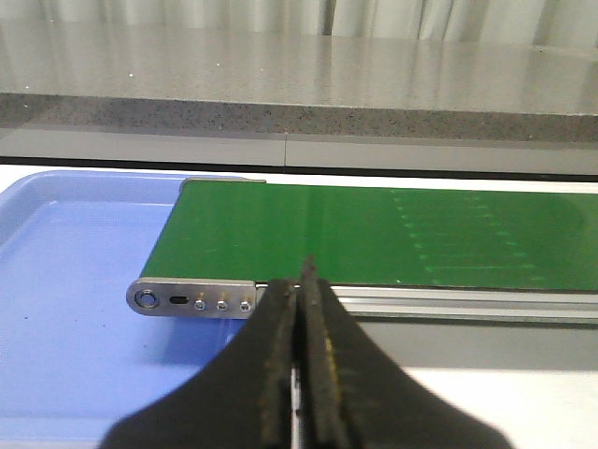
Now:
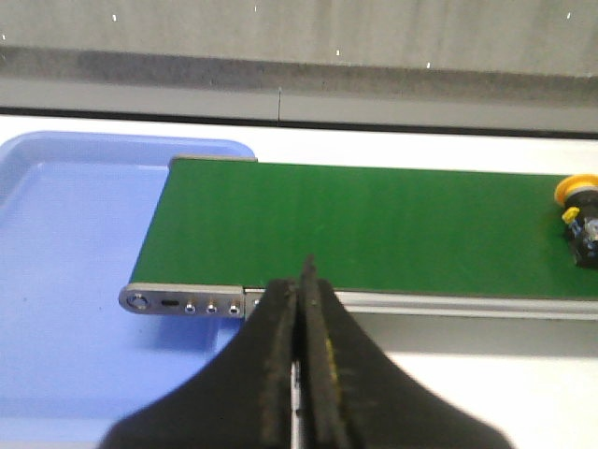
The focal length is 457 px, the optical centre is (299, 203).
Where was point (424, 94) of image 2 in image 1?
[424, 135]
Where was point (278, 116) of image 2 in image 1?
[284, 162]
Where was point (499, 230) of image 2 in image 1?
[511, 237]
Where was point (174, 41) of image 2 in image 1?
[186, 92]
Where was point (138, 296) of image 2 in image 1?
[147, 293]
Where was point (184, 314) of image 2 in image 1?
[193, 313]
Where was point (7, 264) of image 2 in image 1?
[10, 285]
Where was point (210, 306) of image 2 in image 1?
[221, 301]
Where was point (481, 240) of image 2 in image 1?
[494, 245]
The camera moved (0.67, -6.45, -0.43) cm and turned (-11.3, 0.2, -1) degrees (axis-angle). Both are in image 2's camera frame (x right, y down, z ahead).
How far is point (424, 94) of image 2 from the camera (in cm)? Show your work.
Same point in image 1: (424, 135)
Lens distortion: small
With the camera's turn undone = (424, 135) rotated by (11.3, -0.2, 1) degrees = (431, 41)
Shift in y = 41 - 94 = -53 px
Pixels from centre = 41 - 203 = -162 px
Depth = (focal length * move down - pixels from centre * move ahead) / shift = (457 * (-6.45) - (-162) * (-0.43)) / (-53) = (-2947.65 - 69.66) / (-53) = -3017.31 / (-53) = 56.9 cm
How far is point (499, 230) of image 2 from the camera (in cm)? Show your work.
Same point in image 1: (511, 237)
Lens distortion: small
With the camera's turn undone = (511, 237) rotated by (11.3, -0.2, 1) degrees = (510, 150)
Shift in y = 150 - 230 = -80 px
Pixels from centre = 150 - 203 = -53 px
Depth = (focal length * move down - pixels from centre * move ahead) / shift = (457 * (-6.45) - (-53) * (-0.43)) / (-80) = (-2947.65 - 22.79) / (-80) = -2970.44 / (-80) = 37.1 cm
